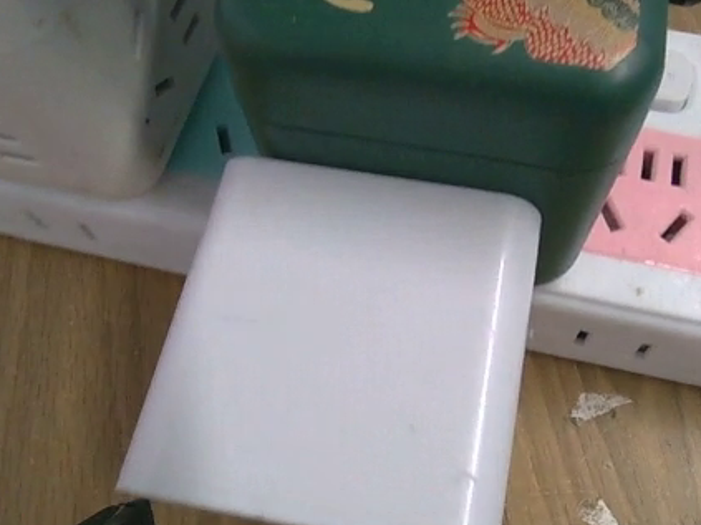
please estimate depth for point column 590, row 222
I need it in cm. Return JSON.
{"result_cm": 10}
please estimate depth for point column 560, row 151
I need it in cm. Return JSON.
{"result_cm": 8}
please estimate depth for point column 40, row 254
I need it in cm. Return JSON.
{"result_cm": 17}
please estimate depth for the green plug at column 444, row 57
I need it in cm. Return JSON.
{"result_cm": 8}
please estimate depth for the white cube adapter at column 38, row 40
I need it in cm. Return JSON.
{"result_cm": 10}
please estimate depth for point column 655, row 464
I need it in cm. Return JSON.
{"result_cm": 13}
